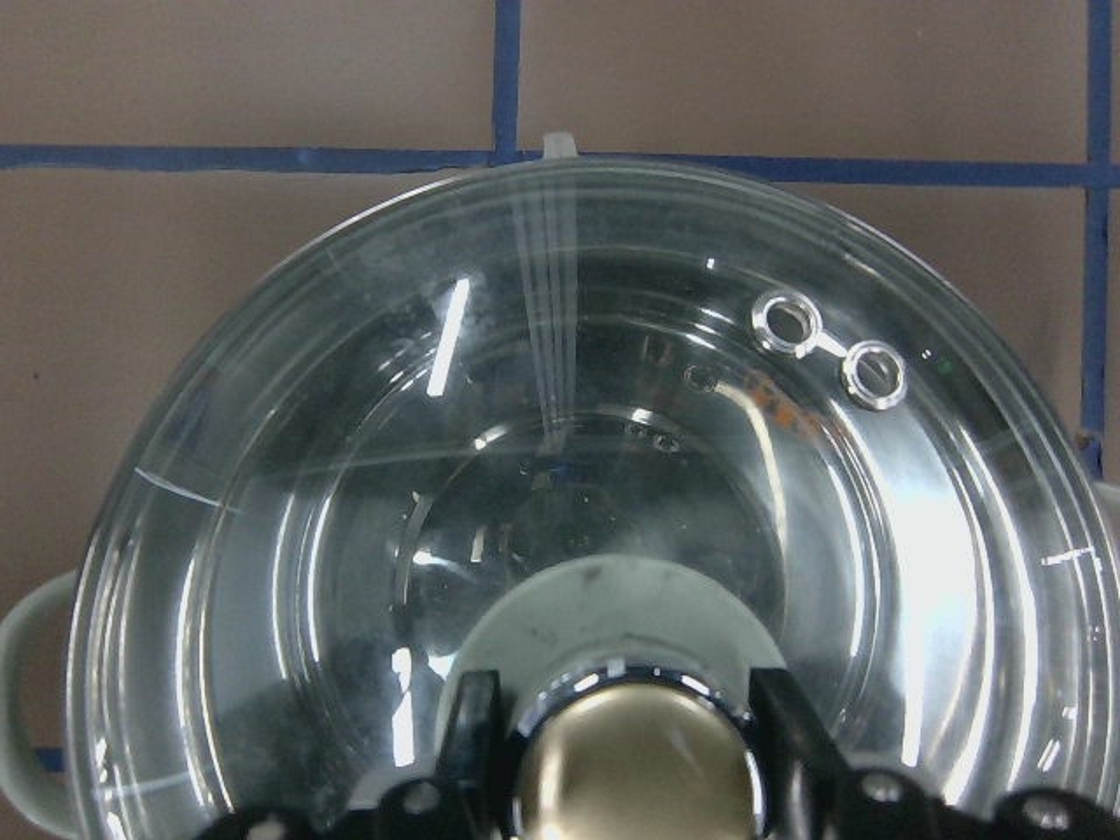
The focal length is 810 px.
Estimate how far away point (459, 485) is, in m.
0.241
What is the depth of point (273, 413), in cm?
19.7
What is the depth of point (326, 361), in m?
0.200
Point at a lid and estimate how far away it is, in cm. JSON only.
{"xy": [531, 368], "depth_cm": 22.7}
